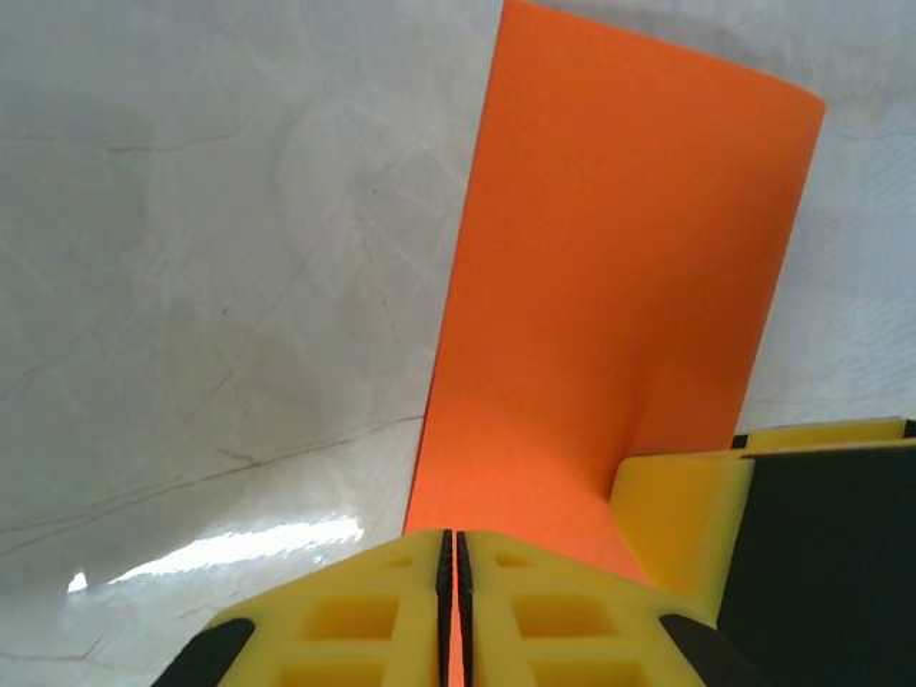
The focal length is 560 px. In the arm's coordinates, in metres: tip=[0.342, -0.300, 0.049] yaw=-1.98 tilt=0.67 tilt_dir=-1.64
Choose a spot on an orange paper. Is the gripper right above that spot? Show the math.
Orange paper: pixel (640, 168)
Spot straight below the gripper: (369, 490)
Offset right in the picture ≈ 0.064 m
Offset up in the picture ≈ 0.065 m
Picture right, in the arm's axes = (cos(yaw), sin(yaw)) = (cos(-1.98), sin(-1.98)) = (-0.398, -0.917)
Picture up, in the arm's axes = (-sin(yaw), cos(yaw)) = (0.917, -0.398)
Move = offset right · picture right + offset up · picture up = 0.064 · (-0.398, -0.917) + 0.065 · (0.917, -0.398) = (0.034, -0.085) m
New position = tip + move = (0.342, -0.300) + (0.034, -0.085) = (0.376, -0.385) m
Distance to move = √(0.034² + (-0.085)²) = 0.092 m
Lined up (within 0.02 m)? 0.092 ≥ 0.02, so no
